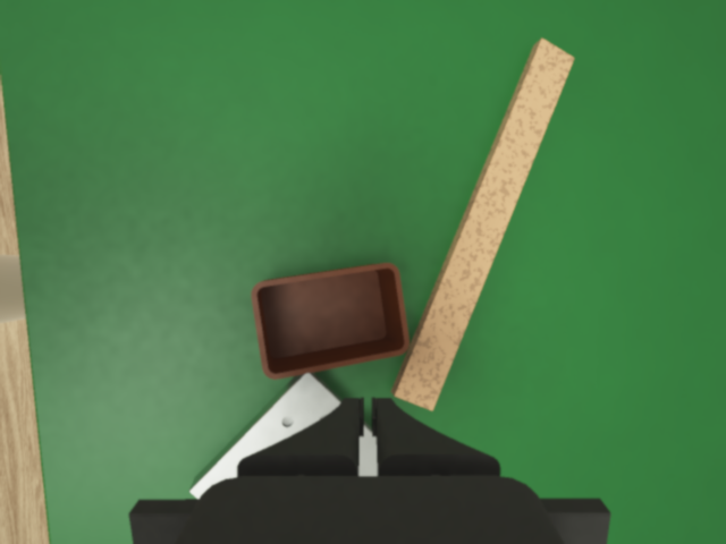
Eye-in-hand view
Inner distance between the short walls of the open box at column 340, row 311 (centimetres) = 6.9
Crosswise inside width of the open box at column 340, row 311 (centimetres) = 4.2
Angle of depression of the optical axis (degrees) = 79
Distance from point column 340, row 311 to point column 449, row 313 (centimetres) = 6.6
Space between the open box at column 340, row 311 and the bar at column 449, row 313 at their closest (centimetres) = 1.5
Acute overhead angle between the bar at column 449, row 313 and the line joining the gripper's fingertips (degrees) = 66
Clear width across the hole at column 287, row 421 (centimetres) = 0.6
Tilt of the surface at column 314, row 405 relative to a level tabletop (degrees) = 0
